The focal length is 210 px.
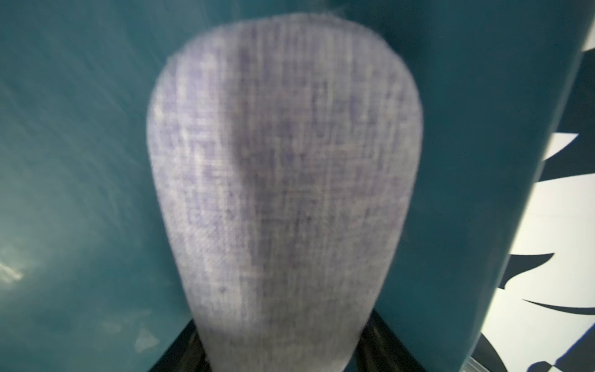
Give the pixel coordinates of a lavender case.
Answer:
(283,193)

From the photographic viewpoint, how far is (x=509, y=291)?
28.4cm

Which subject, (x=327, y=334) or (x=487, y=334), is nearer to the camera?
(x=327, y=334)

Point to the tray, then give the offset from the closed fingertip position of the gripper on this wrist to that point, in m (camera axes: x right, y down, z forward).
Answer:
[81,144], offset (-0.052, -0.061, -0.043)

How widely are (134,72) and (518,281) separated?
422 millimetres

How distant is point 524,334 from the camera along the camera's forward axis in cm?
29.8

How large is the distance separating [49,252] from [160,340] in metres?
0.056

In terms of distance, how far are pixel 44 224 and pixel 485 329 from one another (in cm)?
53.8

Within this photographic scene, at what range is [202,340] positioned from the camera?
6.2 cm

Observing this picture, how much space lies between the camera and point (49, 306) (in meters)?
0.066

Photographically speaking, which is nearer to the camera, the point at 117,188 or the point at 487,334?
the point at 117,188

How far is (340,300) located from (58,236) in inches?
3.31

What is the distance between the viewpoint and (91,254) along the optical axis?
0.220 feet

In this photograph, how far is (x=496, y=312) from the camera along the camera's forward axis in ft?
1.035

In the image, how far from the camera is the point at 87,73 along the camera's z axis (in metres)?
0.048

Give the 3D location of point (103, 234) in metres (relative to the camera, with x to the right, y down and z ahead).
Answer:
(-0.057, 0.014, 0.065)

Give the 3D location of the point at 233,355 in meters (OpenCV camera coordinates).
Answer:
(-0.015, 0.045, 0.060)

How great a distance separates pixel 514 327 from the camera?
1.004 feet
